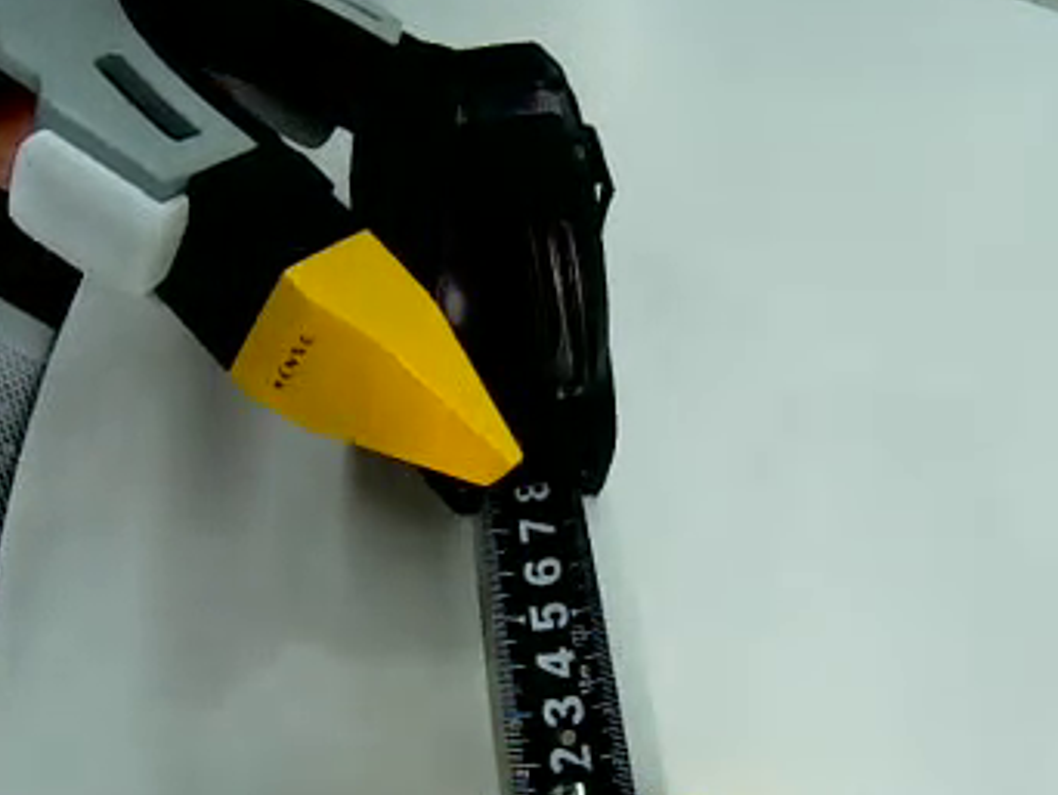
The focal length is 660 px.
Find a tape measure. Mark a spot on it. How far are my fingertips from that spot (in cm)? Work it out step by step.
Where the fingertips would meet: at (601, 782), depth ≈ 12.5 cm
Tape measure: at (555, 688), depth ≈ 11.5 cm
Ahead = object depth - fingertip depth = 11.5 - 12.5 = -1.0 cm
Right of the fingertips ≈ -0.9 cm
Down from the fingertips ≈ -2.4 cm
Total distance = √(ahead² + right² + down²) = √((-1.0)² + (-0.9)² + (-2.4)²) = 2.8 cm
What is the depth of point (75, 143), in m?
0.069
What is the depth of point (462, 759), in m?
0.130
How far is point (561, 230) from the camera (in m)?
0.113
